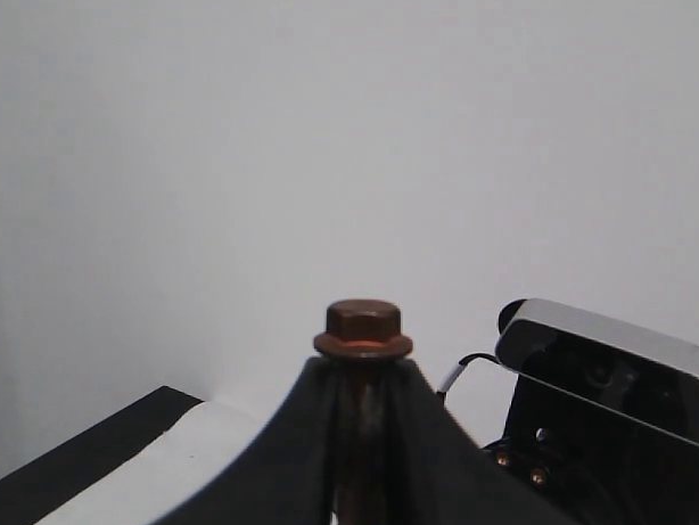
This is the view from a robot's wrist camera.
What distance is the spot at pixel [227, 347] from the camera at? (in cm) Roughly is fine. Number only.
72

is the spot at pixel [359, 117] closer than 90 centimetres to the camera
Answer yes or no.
Yes.

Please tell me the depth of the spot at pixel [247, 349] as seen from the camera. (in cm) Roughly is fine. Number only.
71

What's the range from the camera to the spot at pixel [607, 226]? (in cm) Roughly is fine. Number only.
52

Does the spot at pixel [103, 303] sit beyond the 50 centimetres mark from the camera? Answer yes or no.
Yes.

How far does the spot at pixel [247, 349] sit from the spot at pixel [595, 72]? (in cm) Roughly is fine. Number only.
49

